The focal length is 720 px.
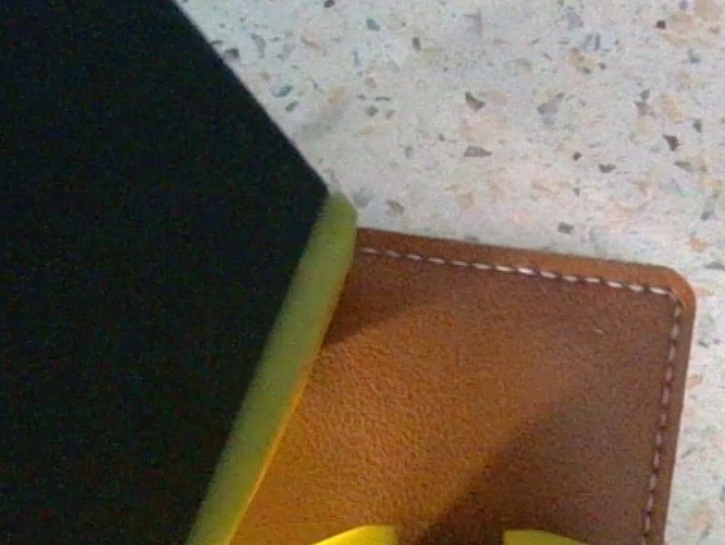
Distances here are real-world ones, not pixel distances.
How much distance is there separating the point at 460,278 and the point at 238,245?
0.052 m

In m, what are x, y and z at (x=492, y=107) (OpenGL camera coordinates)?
(0.020, 0.025, -0.108)

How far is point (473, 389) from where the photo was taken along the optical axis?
3.81 inches

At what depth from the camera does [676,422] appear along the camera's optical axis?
95mm

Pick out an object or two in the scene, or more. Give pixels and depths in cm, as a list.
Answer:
- card holder [495,380]: 9.7 cm

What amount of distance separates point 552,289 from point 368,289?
0.025 m

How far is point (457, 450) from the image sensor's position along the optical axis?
96 mm

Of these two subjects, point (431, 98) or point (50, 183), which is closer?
point (50, 183)

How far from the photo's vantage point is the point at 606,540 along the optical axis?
0.312 feet

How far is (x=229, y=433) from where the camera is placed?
57mm

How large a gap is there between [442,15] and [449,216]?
3.0 centimetres

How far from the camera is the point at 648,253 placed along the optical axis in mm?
106

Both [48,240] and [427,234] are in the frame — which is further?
[427,234]

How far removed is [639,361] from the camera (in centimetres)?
9.6

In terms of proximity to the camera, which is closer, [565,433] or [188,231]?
[188,231]

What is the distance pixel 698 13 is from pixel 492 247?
51 mm

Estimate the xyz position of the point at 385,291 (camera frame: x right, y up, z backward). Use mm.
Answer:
(3, -3, -98)

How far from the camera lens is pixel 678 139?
0.107 meters
